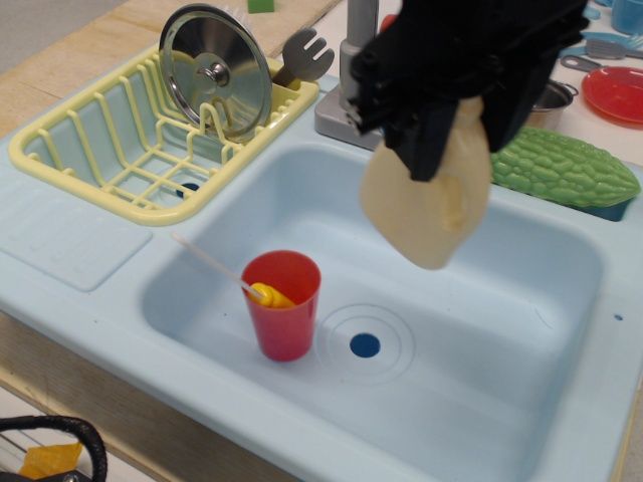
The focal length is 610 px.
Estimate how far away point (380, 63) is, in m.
0.197
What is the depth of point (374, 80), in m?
0.195
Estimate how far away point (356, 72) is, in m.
0.195
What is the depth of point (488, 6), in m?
0.186
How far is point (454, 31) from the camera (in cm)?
20.2
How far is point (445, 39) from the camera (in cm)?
20.3
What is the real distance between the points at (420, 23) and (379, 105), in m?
0.030
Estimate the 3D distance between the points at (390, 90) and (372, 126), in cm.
1.4
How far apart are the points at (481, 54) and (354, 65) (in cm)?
4.4
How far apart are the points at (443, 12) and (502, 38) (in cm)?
2.1
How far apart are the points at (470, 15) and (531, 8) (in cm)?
2.3
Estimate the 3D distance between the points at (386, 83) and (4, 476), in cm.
22.6
